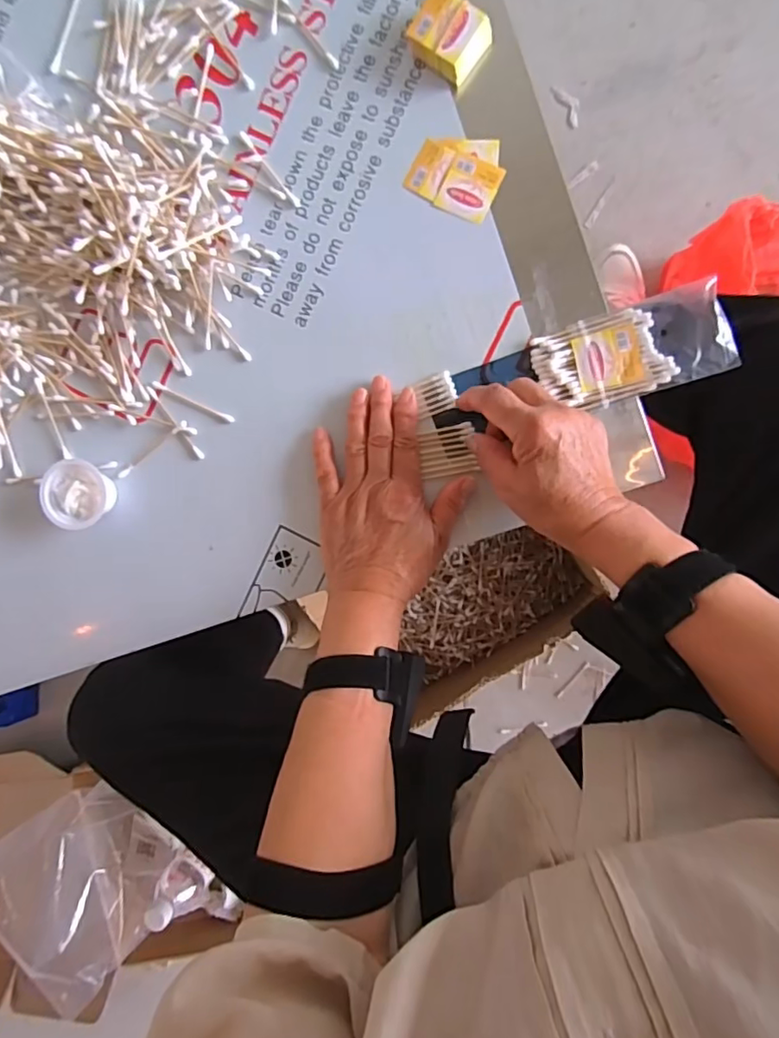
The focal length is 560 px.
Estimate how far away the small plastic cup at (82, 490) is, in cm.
45.1
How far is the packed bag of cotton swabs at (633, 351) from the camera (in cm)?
40.4
